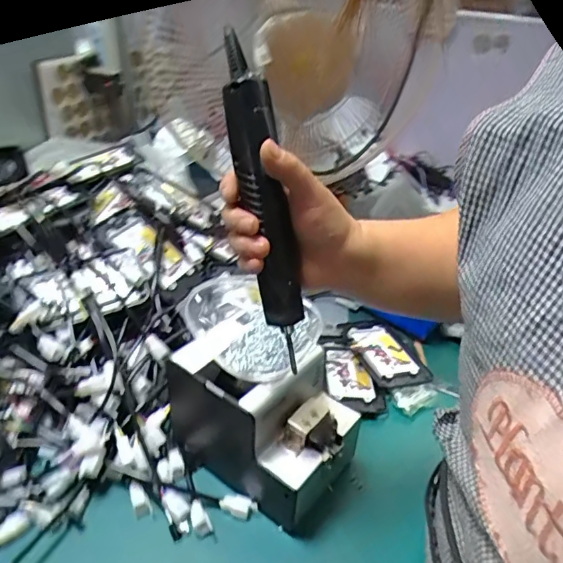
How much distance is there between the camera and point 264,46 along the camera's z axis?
613 mm

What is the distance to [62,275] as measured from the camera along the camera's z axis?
0.658 metres

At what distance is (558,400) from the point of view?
254 millimetres

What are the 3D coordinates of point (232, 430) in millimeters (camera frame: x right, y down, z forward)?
(-58, 176, 606)

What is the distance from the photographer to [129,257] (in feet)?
2.299

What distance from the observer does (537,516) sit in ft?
0.833

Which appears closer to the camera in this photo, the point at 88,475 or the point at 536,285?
the point at 536,285

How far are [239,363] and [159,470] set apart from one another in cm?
17.1

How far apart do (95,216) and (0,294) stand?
0.163 metres

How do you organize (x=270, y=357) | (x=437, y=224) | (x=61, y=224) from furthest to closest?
1. (x=61, y=224)
2. (x=270, y=357)
3. (x=437, y=224)

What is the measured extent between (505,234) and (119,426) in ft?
1.570

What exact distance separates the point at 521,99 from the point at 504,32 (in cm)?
84.8

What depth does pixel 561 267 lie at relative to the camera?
0.879 feet

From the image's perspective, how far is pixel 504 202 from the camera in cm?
31.1

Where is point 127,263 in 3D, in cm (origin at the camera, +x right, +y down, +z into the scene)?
(-20.7, -2.4, 68.9)

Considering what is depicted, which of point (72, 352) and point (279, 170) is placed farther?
point (72, 352)

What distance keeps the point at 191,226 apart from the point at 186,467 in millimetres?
368

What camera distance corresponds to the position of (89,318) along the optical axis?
0.640 meters

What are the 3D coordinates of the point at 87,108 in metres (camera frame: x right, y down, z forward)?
(-0.419, -0.373, 1.106)

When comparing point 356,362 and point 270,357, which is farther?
point 356,362

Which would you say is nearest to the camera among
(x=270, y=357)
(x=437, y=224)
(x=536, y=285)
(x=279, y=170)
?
(x=536, y=285)

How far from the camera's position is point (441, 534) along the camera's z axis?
38.9 centimetres

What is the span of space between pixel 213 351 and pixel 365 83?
432 mm
